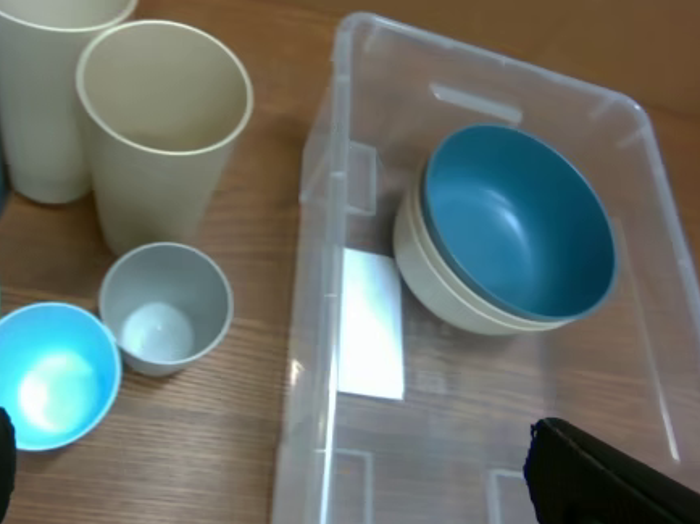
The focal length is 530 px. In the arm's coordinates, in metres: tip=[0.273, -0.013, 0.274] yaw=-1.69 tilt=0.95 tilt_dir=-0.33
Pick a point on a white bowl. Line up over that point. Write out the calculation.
White bowl: at (439, 289)
Going straight down, the gripper lands at: (151, 487)
Offset right in the image ≈ 0.192 m
Offset up in the image ≈ 0.137 m
Image right, in the arm's axes = (cos(yaw), sin(yaw)) = (cos(-1.69), sin(-1.69)) = (-0.119, -0.993)
Image up, in the arm's axes = (-sin(yaw), cos(yaw)) = (0.993, -0.119)
Move = offset right × image right + offset up × image up = 0.192 × (-0.119, -0.993) + 0.137 × (0.993, -0.119) = (0.113, -0.207) m
Target = tip + move = (0.273, -0.013) + (0.113, -0.207) = (0.386, -0.220) m
Distance to move = √(0.113² + (-0.207)²) = 0.236 m
Lined up before the move (within 0.02 m)? 0.236 ≥ 0.02, so no
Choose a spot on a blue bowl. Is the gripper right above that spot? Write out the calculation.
Blue bowl: at (515, 213)
Going straight down, the gripper lands at: (151, 487)
Offset right in the image ≈ 0.293 m
Offset up in the image ≈ 0.228 m
Image right, in the arm's axes = (cos(yaw), sin(yaw)) = (cos(-1.69), sin(-1.69)) = (-0.119, -0.993)
Image up, in the arm's axes = (-sin(yaw), cos(yaw)) = (0.993, -0.119)
Move = offset right × image right + offset up × image up = 0.293 × (-0.119, -0.993) + 0.228 × (0.993, -0.119) = (0.192, -0.318) m
Target = tip + move = (0.273, -0.013) + (0.192, -0.318) = (0.465, -0.331) m
Distance to move = √(0.192² + (-0.318)²) = 0.371 m
Lined up (within 0.02 m)? 0.371 ≥ 0.02, so no
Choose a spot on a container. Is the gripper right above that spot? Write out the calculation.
Container: at (395, 468)
Going straight down, the gripper lands at: (151, 487)
Offset right in the image ≈ 0.176 m
Offset up in the image ≈ 0.016 m
Image right, in the arm's axes = (cos(yaw), sin(yaw)) = (cos(-1.69), sin(-1.69)) = (-0.119, -0.993)
Image up, in the arm's axes = (-sin(yaw), cos(yaw)) = (0.993, -0.119)
Move = offset right × image right + offset up × image up = 0.176 × (-0.119, -0.993) + 0.016 × (0.993, -0.119) = (-0.005, -0.177) m
Target = tip + move = (0.273, -0.013) + (-0.005, -0.177) = (0.268, -0.190) m
Distance to move = √((-0.005)² + (-0.177)²) = 0.177 m
Lined up (within 0.02 m)? 0.177 ≥ 0.02, so no
